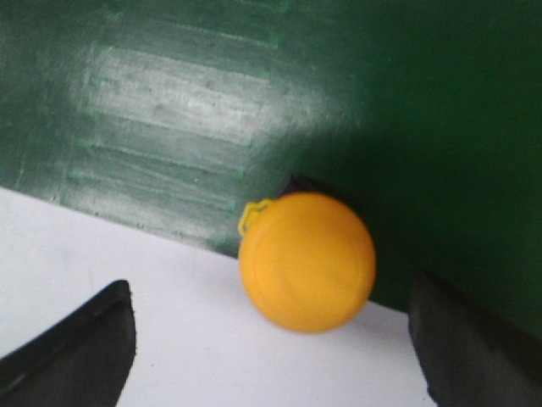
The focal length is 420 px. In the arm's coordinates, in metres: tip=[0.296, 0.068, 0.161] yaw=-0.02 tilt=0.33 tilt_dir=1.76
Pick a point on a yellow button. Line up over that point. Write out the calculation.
Yellow button: pixel (307, 259)
Where the gripper would land: (284, 282)
Error right in the picture: about 0.009 m
Error up in the picture: about 0.008 m
Picture right, in the arm's axes = (cos(yaw), sin(yaw)) = (cos(-0.02), sin(-0.02)) = (1.000, -0.020)
Picture up, in the arm's axes = (-sin(yaw), cos(yaw)) = (0.020, 1.000)
Move = error right * picture right + error up * picture up = 0.009 * (1.000, -0.020) + 0.008 * (0.020, 1.000) = (0.009, 0.008) m
Goal = tip + move = (0.296, 0.068) + (0.009, 0.008) = (0.305, 0.076) m
Length of the move = sqrt(0.009^2 + 0.008^2) = 0.012 m
Lined up before moving (within 0.02 m)? 0.012 < 0.02, so yes
